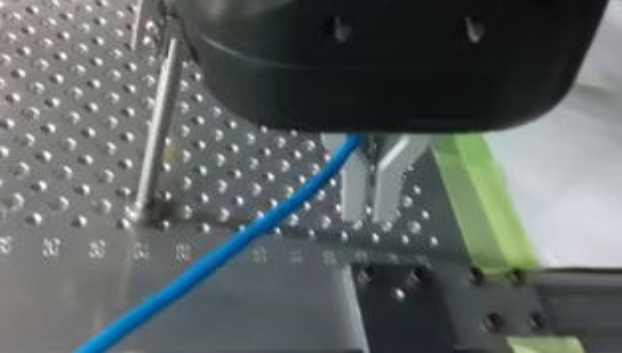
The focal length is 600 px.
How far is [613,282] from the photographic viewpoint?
0.404 metres

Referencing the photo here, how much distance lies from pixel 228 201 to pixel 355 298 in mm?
88

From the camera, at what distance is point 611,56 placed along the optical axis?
2.085 ft

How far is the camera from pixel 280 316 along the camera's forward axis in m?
0.300

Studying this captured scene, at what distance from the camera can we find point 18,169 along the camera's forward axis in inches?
12.14

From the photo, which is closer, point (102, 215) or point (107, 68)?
point (102, 215)

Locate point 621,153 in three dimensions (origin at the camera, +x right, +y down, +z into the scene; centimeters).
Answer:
(26.4, -1.9, 50.9)

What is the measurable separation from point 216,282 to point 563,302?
0.727 feet

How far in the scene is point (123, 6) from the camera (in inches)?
16.31

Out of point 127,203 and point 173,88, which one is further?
point 127,203

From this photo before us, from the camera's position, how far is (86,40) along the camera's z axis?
1.250 feet

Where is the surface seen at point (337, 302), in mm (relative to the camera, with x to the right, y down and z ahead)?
(14, 66, 316)

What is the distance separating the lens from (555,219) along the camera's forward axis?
0.419 metres

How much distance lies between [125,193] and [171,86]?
0.094m

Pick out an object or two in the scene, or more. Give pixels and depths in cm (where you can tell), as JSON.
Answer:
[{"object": "plain metal post", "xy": [157, 127], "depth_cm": 26.5}, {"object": "blue cable", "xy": [199, 270]}]

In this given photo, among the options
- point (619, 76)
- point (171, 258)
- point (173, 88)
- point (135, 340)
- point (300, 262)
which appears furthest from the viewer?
point (619, 76)

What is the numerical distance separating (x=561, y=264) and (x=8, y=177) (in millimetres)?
330

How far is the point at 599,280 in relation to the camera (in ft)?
1.314
